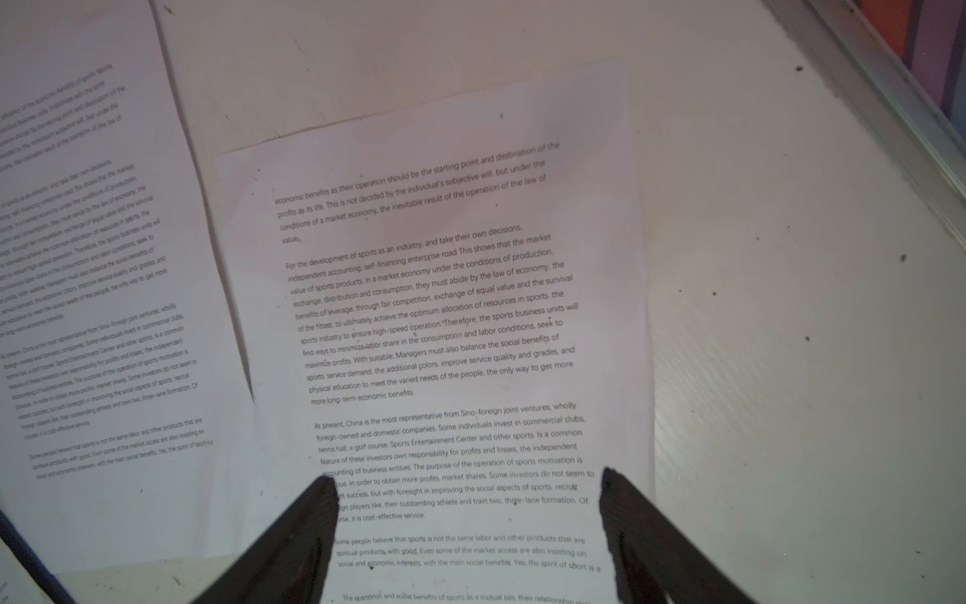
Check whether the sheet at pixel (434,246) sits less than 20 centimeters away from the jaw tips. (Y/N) Y
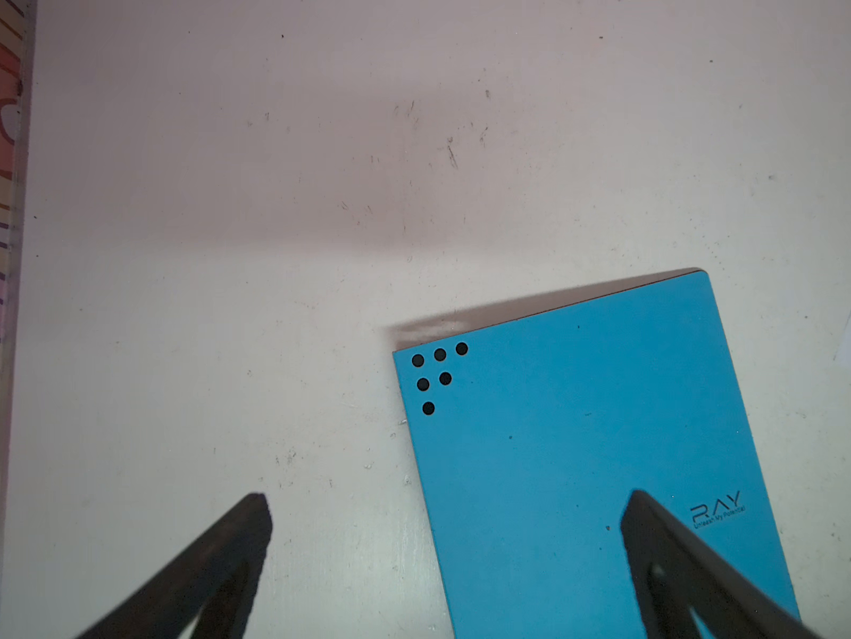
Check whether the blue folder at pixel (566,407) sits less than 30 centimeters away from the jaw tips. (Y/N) Y
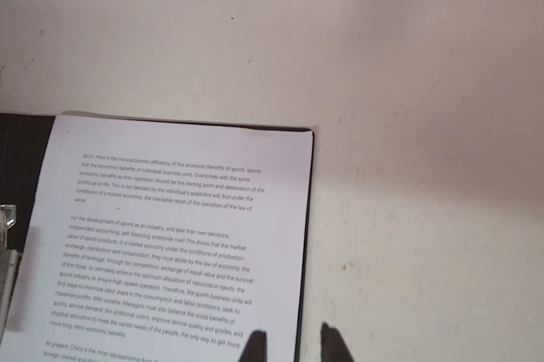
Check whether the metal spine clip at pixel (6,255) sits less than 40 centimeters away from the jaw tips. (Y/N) Y
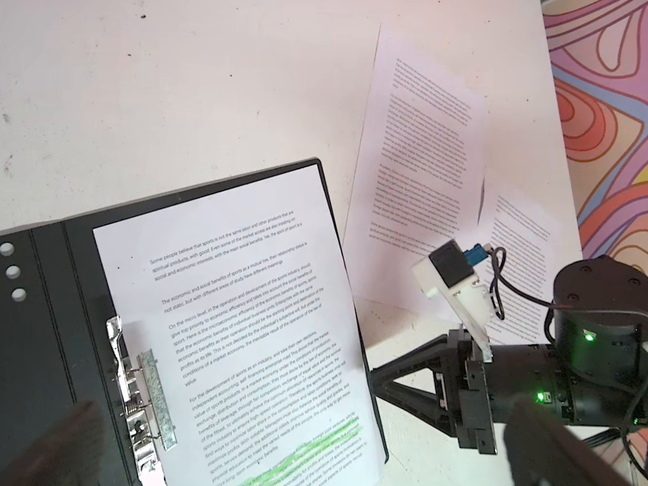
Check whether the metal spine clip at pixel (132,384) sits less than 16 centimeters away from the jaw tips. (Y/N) N
